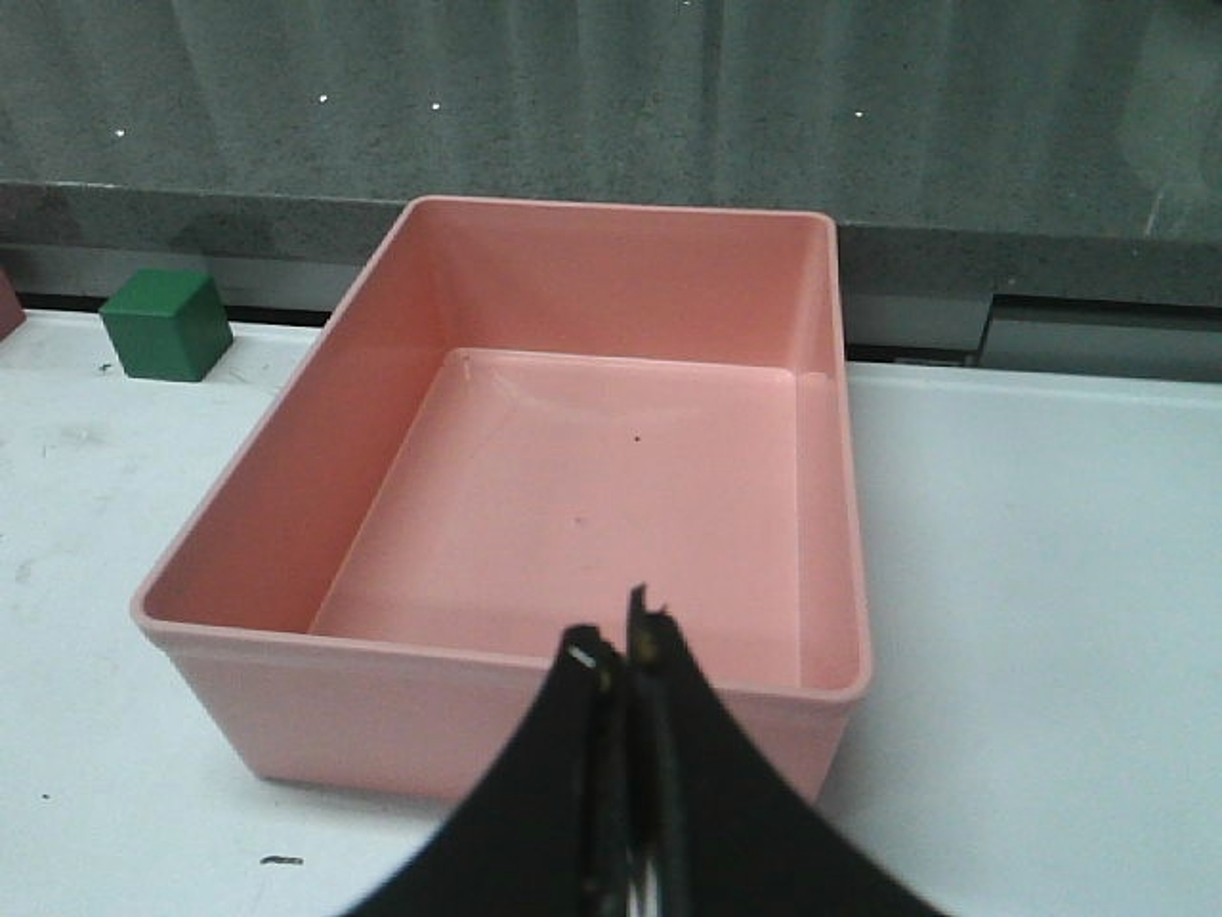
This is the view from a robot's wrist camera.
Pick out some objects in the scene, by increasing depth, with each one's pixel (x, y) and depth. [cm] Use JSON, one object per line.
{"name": "pink plastic bin", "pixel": [518, 417], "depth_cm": 54.5}
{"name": "green cube", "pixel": [165, 325], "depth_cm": 55.8}

